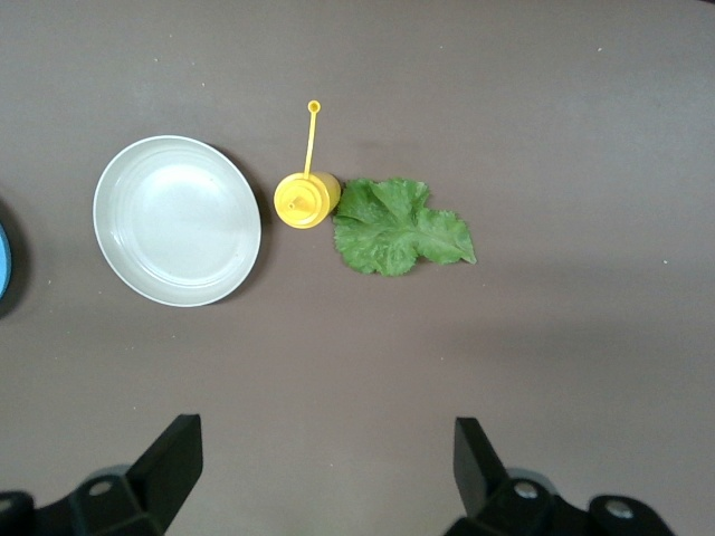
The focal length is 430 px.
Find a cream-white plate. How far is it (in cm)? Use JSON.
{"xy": [177, 220], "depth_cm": 51.4}
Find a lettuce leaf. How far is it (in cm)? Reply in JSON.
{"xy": [385, 228], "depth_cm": 49.8}
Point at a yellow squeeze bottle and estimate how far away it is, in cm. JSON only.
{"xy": [306, 195], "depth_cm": 35.5}
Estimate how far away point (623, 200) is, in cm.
48.5
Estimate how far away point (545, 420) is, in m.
0.550
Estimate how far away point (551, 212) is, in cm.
49.3
